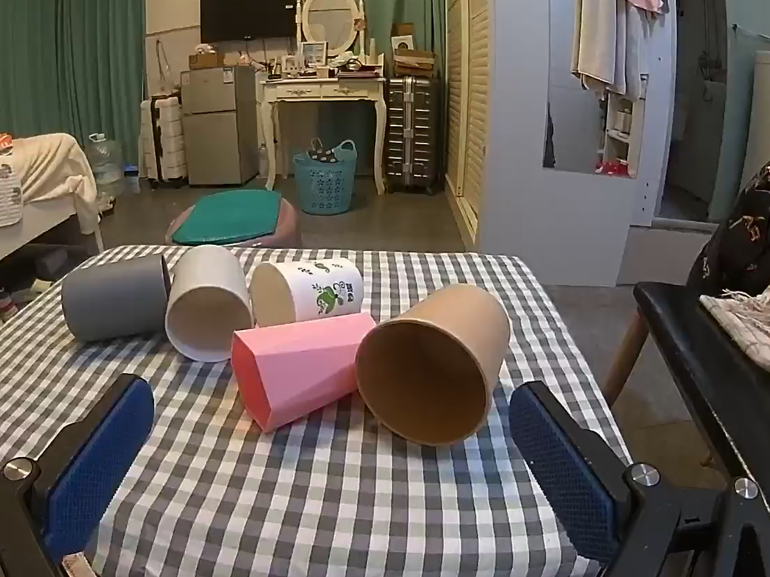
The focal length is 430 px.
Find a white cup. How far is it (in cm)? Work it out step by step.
Location: (208, 304)
Edge pixels: (168, 303), (249, 303)
Size in pixels = 249 - 168 = 81 px
Real size: about 6.4 cm
Distance from the camera = focal length * real size / size in pixels = 430 * 6.4 / 81 = 34.0 cm
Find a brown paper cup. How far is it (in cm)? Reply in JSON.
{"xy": [428, 367], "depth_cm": 30.7}
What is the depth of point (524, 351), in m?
0.333
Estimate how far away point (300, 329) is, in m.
0.279
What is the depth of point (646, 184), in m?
1.284
